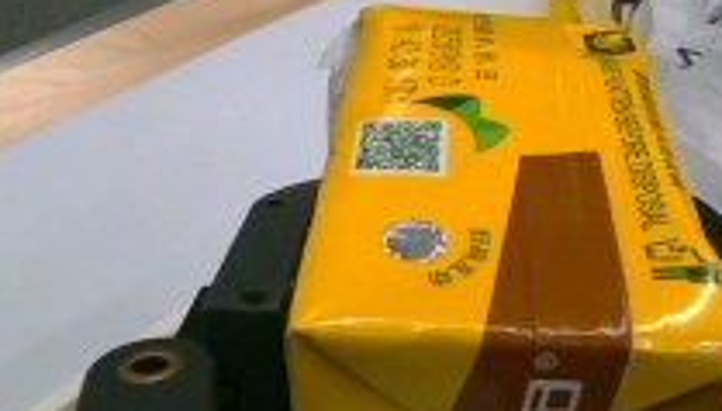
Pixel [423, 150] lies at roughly 3.4 in from the camera.
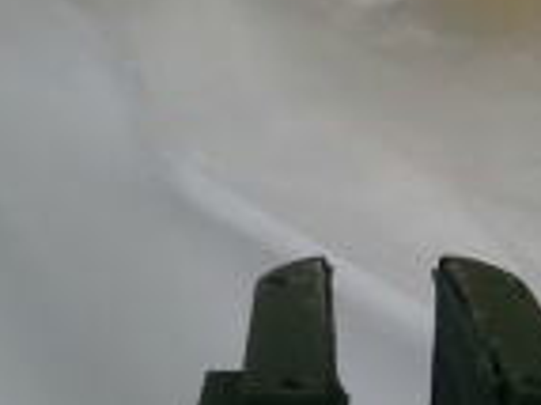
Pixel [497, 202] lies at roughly 9.0 in from the camera.
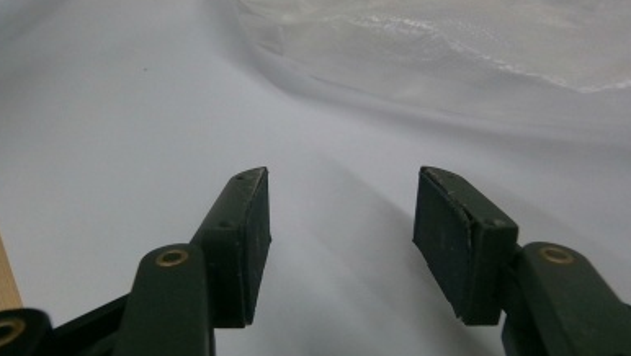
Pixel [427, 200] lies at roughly 3.5 in from the camera.
